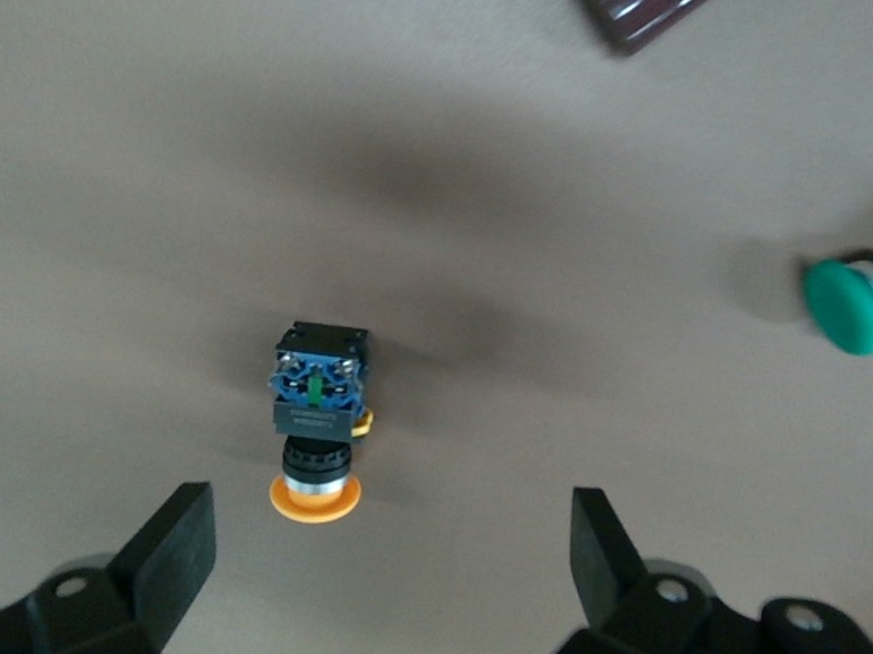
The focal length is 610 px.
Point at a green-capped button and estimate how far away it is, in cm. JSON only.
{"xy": [845, 304], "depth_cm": 22.5}
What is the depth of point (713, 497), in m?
0.28
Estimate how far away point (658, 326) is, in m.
0.26
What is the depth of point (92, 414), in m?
0.28
